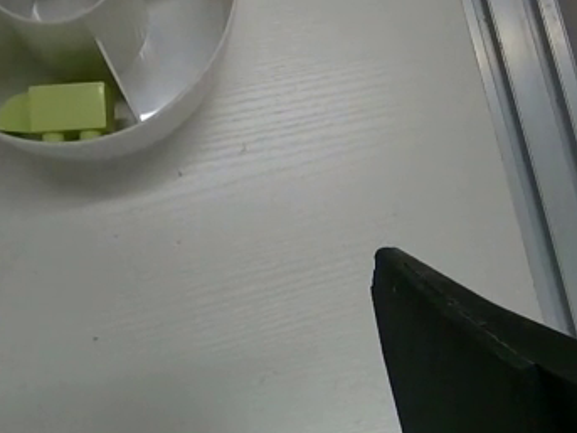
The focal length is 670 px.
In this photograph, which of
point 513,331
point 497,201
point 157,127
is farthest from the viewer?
point 497,201

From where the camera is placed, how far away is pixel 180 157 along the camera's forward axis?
0.361 m

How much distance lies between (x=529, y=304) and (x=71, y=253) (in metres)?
0.252

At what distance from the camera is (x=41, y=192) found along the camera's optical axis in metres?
0.349

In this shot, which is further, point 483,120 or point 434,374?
point 483,120

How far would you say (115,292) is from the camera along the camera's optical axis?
35.3cm

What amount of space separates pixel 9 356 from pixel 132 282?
76 mm

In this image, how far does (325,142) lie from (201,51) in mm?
86

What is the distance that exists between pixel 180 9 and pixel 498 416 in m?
0.292

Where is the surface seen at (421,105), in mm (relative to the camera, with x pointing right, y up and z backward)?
(74, 63, -383)

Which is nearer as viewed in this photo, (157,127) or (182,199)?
(157,127)

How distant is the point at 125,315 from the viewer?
0.353 m

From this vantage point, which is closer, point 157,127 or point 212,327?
point 157,127

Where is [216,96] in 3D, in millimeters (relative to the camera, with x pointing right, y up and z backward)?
(-40, 66, -365)

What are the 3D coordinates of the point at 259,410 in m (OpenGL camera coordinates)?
(-0.016, -0.103, -0.363)

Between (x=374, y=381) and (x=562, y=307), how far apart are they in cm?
12.0

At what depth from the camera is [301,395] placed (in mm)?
367

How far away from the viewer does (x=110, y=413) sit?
0.350m

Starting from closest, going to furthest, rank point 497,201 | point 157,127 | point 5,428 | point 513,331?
point 513,331 < point 157,127 < point 5,428 < point 497,201

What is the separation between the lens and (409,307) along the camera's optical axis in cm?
12.8

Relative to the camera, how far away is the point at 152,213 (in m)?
0.357

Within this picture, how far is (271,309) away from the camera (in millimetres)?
366

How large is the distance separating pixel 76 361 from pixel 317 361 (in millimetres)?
129
